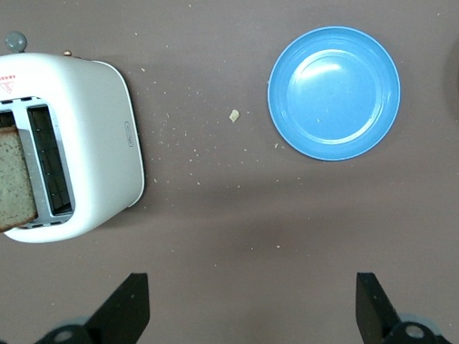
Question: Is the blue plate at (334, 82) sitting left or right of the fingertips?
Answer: right

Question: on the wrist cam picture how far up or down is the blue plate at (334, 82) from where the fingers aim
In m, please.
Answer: up by 0.129

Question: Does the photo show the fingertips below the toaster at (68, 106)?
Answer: yes

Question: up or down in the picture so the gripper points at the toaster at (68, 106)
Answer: up

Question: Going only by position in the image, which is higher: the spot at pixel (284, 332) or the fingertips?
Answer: the fingertips

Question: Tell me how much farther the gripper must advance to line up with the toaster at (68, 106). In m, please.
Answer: 0.238

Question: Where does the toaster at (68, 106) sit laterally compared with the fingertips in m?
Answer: left by 0.224

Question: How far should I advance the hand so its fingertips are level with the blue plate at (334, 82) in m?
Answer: 0.387

